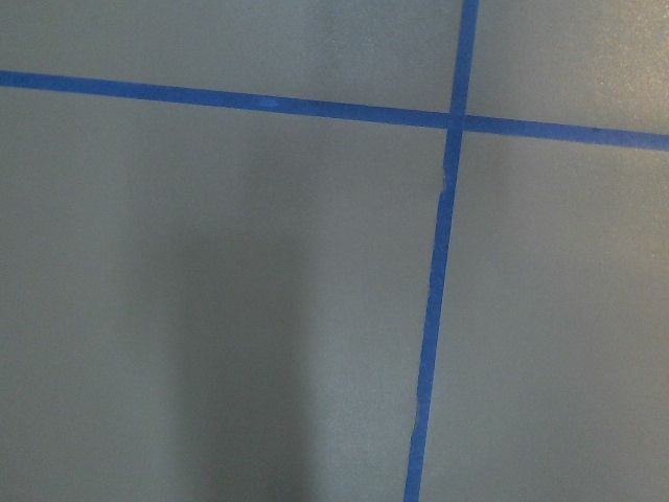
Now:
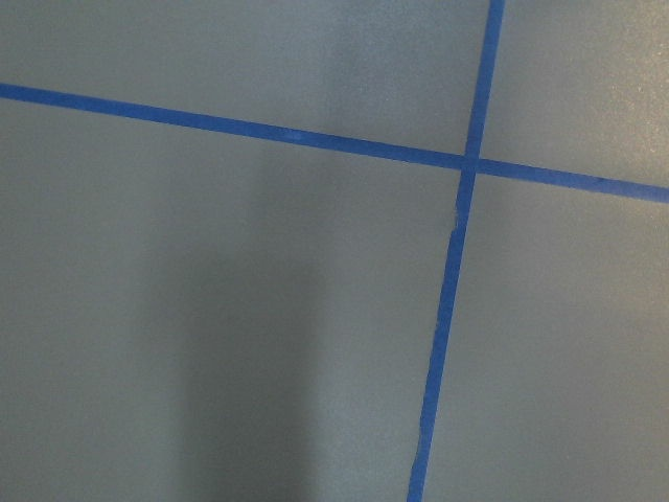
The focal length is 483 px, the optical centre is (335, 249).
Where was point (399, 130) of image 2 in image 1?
[380, 89]
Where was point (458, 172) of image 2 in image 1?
[444, 130]
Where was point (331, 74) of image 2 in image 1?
[304, 34]
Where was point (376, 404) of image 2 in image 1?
[371, 376]
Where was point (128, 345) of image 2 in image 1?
[113, 331]
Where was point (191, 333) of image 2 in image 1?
[177, 315]
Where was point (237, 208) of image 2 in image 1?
[215, 183]
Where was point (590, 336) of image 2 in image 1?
[588, 294]
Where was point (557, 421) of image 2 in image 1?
[558, 383]
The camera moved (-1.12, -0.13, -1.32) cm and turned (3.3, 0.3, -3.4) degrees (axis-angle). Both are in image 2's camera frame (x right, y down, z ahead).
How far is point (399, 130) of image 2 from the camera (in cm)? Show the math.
Same point in image 1: (380, 89)
Lens distortion: small
Corrected for the turn = (380, 89) rotated by (-3.3, -0.3, 3.4) degrees = (385, 122)
Shift in x = 385 - 399 = -14 px
Pixels from centre = 385 - 335 = 50 px
Depth = (focal length · move right - pixels from centre · move ahead) / shift = (483 · (-1.12) - 50 · (-1.32)) / (-14) = (-540.96 - (-66)) / (-14) = -474.96 / (-14) = 33.9 cm
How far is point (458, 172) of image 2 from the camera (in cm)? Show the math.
Same point in image 1: (444, 130)
Lens distortion: small
Corrected for the turn = (444, 130) rotated by (-3.3, -0.3, 3.4) degrees = (446, 166)
Shift in x = 446 - 458 = -12 px
Pixels from centre = 446 - 335 = 111 px
Depth = (focal length · move right - pixels from centre · move ahead) / shift = (483 · (-1.12) - 111 · (-1.32)) / (-12) = (-540.96 - (-146.52)) / (-12) = -394.44 / (-12) = 32.9 cm
